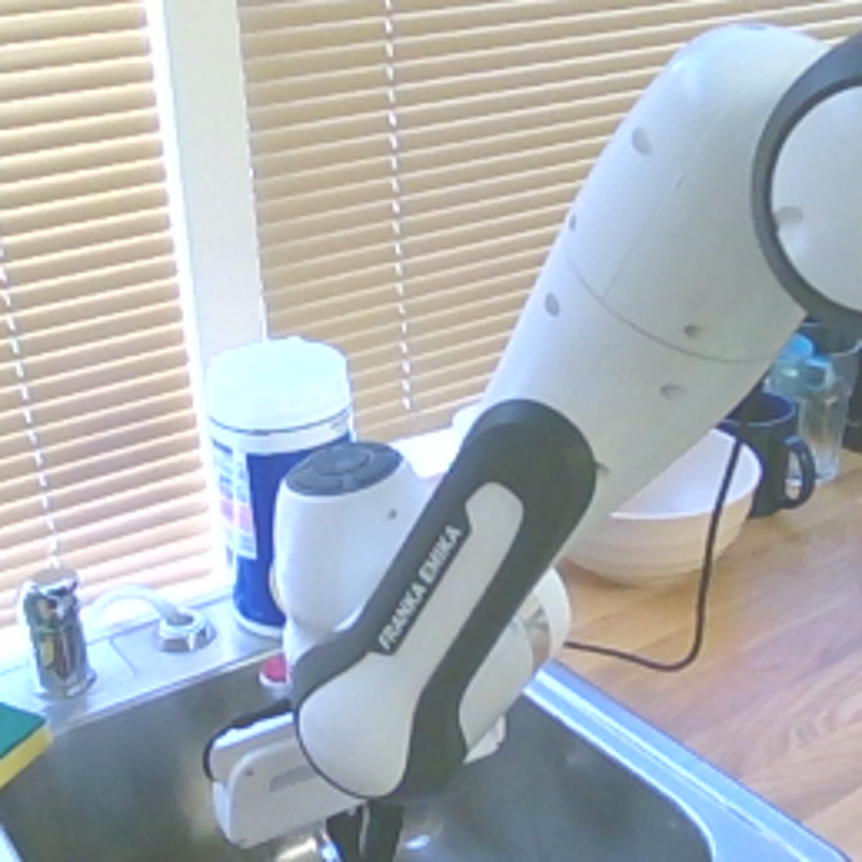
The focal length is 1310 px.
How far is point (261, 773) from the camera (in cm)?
81.2
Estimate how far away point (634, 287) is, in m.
0.531
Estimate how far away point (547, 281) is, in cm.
57.4
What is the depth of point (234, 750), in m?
0.811
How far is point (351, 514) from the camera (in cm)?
72.8
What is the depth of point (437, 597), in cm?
60.3
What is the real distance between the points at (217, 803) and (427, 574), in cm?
30.4
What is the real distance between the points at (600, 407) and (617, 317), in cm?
3.9
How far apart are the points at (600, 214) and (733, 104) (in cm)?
7.2
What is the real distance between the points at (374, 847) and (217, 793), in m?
0.137
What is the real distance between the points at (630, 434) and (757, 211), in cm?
10.9
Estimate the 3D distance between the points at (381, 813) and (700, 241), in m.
0.514
